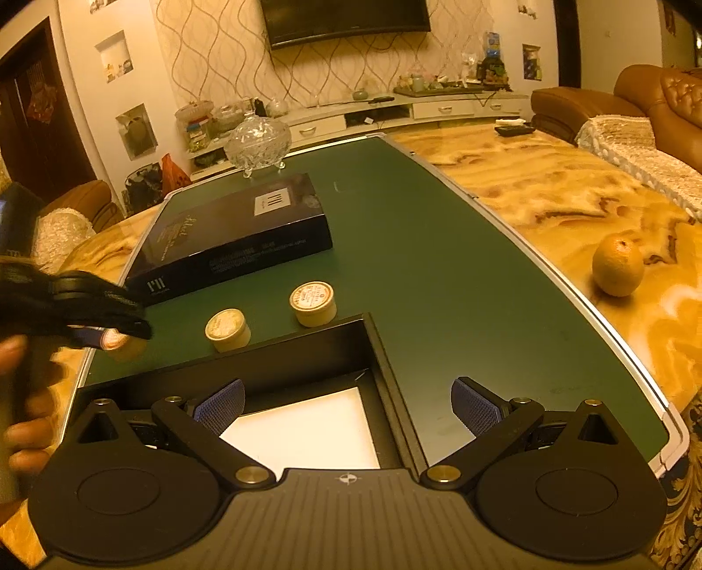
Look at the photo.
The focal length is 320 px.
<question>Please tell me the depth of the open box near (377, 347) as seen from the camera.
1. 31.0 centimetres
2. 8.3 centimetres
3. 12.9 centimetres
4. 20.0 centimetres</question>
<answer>4</answer>
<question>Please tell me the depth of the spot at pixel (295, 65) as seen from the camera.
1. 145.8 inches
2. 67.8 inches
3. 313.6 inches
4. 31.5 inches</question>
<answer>2</answer>
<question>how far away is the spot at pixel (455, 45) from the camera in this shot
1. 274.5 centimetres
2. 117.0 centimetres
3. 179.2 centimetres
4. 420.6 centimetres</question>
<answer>3</answer>
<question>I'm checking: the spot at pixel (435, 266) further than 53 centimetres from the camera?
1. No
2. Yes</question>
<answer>1</answer>
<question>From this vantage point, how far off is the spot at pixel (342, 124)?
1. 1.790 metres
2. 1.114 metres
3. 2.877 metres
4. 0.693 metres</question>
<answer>1</answer>
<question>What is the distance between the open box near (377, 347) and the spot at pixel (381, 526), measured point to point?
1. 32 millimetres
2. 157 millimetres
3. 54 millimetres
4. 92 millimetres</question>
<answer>2</answer>
